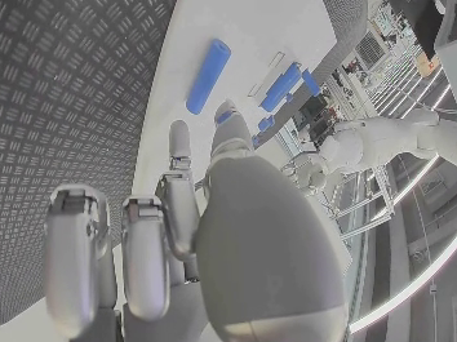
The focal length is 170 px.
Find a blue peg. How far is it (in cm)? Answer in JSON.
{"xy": [208, 76], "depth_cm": 11.1}
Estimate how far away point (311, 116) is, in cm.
173.6
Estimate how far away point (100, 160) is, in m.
0.128
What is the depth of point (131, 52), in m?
0.080
